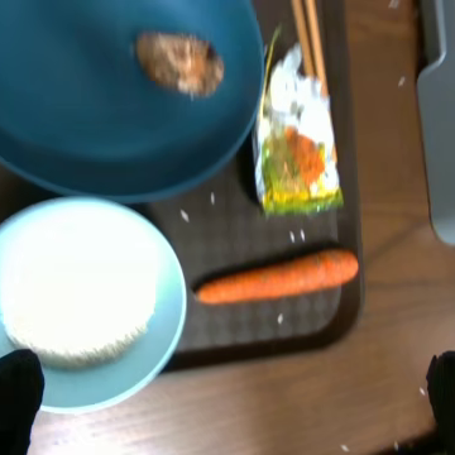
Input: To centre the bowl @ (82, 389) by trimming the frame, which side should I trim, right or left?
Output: right
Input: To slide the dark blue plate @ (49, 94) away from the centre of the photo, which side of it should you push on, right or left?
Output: right
